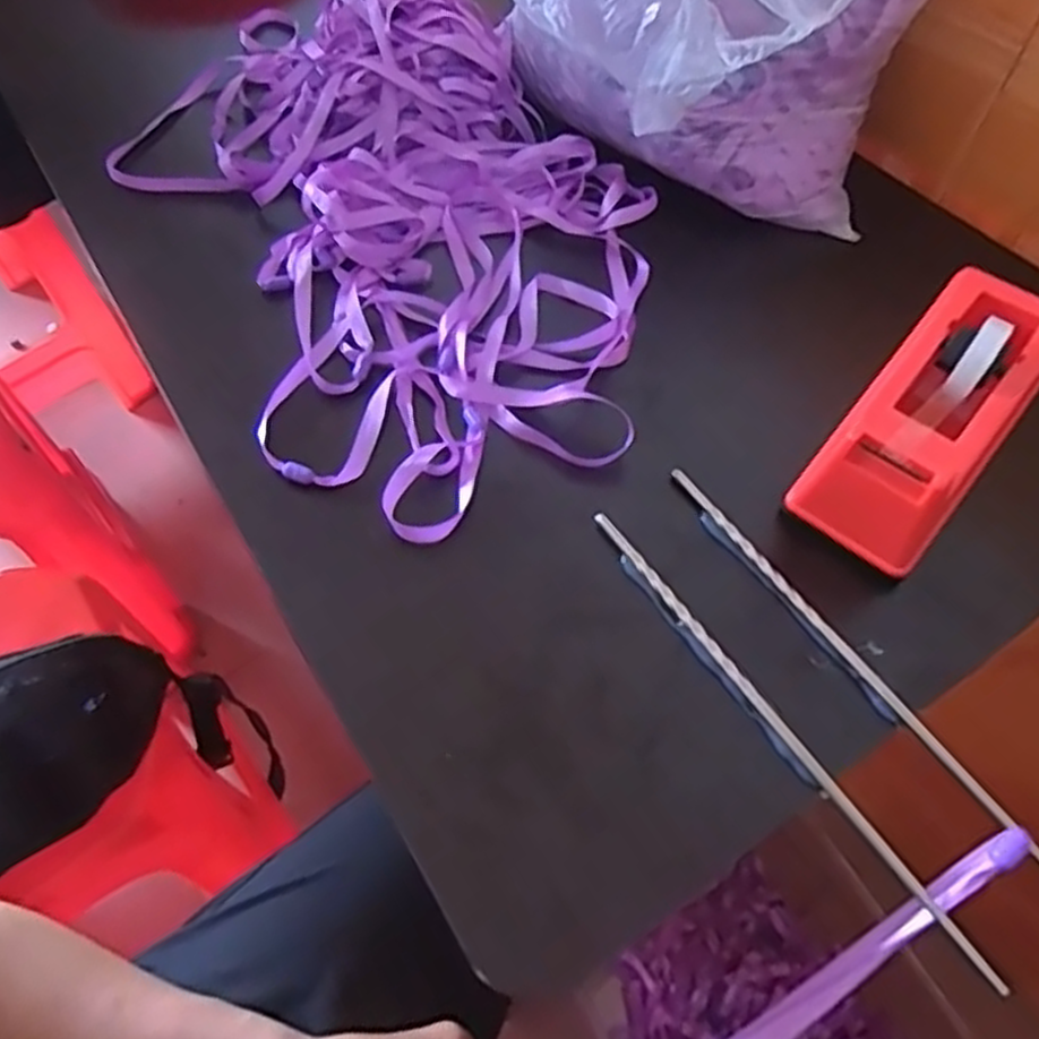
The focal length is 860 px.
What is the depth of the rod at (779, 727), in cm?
35.8
